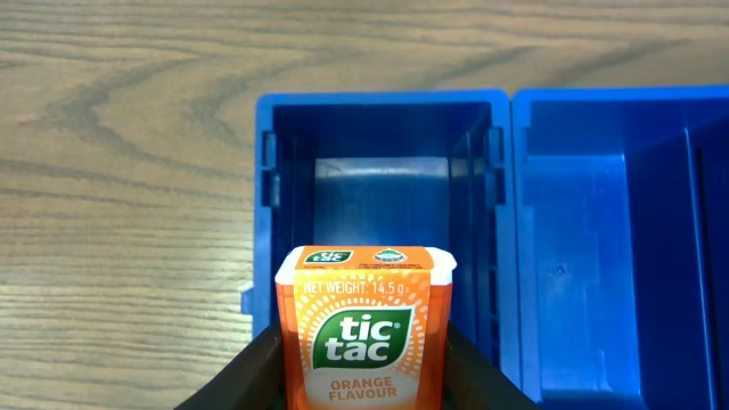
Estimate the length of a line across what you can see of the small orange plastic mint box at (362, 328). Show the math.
Actual size ≈ 3.5 cm
Opposite edges: (283, 328), (445, 328)
Apparent size = 445 - 283 = 162 px
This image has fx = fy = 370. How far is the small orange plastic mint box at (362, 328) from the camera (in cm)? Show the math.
Depth = focal length · actual size / apparent size = 370 · 3.5 / 162 = 8.0 cm
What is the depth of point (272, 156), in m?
0.146
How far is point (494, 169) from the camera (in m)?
0.140
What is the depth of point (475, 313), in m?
0.161
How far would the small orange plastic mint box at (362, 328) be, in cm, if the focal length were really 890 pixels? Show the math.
Depth = focal length · actual size / apparent size = 890 · 3.5 / 162 = 19.2 cm
